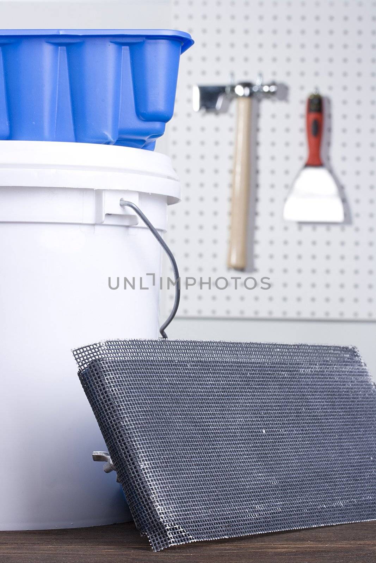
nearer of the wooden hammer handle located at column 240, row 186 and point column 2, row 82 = point column 2, row 82
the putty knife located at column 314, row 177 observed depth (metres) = 1.63
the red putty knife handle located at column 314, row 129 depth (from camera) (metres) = 1.61
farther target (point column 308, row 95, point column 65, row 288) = point column 308, row 95
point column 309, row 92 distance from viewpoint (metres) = 1.64
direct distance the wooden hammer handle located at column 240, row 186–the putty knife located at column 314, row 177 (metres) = 0.12
